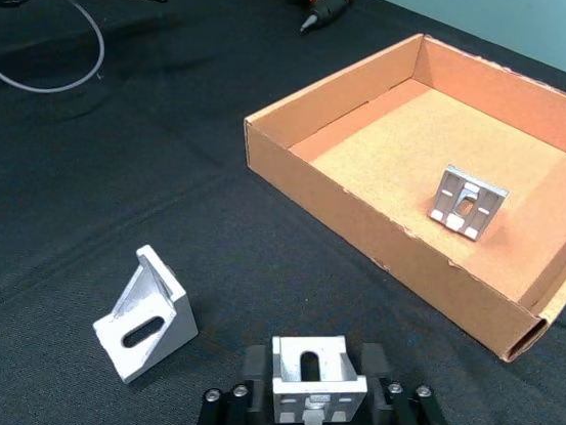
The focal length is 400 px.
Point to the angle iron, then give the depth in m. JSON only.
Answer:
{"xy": [310, 384], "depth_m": 0.147}

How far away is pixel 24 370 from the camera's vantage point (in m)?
0.187

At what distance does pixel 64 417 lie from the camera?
174 millimetres

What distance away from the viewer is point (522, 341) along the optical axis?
0.186 meters

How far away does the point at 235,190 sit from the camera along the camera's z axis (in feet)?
0.895

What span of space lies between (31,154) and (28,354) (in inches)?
6.36

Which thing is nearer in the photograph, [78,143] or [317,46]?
[78,143]

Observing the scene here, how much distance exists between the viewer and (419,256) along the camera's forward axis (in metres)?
0.203

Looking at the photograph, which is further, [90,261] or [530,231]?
[530,231]

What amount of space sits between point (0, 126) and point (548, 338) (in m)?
0.397

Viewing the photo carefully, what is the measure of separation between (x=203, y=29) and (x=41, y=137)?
21.8 cm

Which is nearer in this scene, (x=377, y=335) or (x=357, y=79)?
(x=377, y=335)

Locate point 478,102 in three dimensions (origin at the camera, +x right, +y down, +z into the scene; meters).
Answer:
(0.167, -0.093, 0.344)

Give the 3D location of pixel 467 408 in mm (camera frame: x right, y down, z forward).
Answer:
(85, 90, 181)

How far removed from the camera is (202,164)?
0.291 meters

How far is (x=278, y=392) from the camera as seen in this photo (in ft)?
0.498

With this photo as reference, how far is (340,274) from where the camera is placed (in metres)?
0.229
